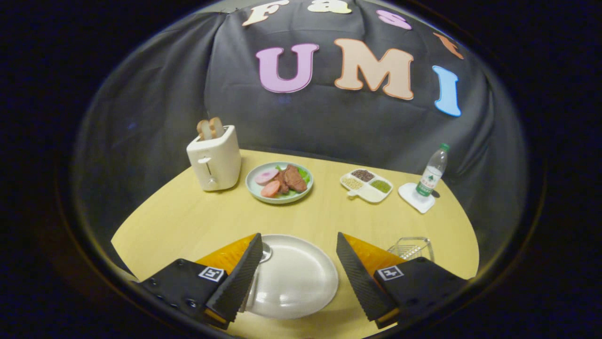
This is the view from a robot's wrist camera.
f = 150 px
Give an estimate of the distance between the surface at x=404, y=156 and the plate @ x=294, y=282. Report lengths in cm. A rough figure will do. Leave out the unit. 69
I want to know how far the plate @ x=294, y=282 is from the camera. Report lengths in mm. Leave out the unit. 211
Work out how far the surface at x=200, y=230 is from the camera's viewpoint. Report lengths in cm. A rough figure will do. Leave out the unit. 29
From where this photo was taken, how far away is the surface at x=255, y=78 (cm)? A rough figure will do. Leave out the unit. 54
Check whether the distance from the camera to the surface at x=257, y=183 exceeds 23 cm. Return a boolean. true
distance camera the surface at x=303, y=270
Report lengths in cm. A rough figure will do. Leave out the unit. 23
